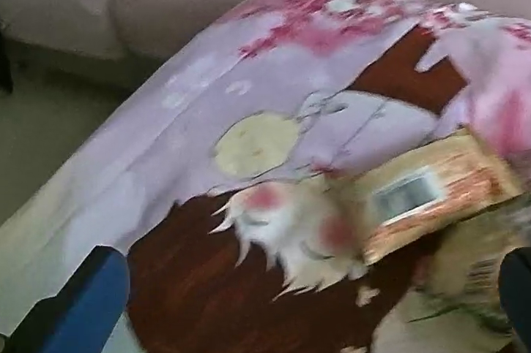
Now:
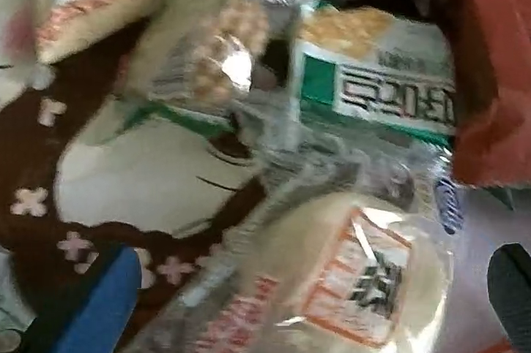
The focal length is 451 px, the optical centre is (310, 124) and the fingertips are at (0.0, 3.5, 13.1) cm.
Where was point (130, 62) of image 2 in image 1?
[432, 269]
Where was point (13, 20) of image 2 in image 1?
[328, 221]
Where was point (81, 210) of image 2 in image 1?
out of view
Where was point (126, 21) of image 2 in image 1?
[420, 235]
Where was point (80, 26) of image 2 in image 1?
[395, 240]
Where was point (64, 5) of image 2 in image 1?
[387, 226]
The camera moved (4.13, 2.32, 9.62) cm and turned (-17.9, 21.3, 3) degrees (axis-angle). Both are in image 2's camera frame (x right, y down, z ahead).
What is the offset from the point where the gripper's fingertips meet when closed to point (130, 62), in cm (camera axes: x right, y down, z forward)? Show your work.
In image 1: (432, 269)
Lens distortion: too large to triangulate
Estimated depth ≈ 14.7 cm
Right of the camera ≈ -6.3 cm
Down from the camera ≈ -2.2 cm
Offset = (right, down, depth) − fingertips = (-6.3, -2.2, 14.7) − (0.0, 3.5, 13.1) = (-6.3, -5.7, 1.6) cm
Between the fingers? no
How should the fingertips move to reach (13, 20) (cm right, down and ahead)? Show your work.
In image 1: (328, 221)
Lens distortion: too large to triangulate
Estimated depth ≈ 16.5 cm
Right of the camera ≈ -13.2 cm
Down from the camera ≈ -4.7 cm
Offset = (right, down, depth) − fingertips = (-13.2, -4.7, 16.5) − (0.0, 3.5, 13.1) = (-13.2, -8.2, 3.4) cm
Between the fingers? no
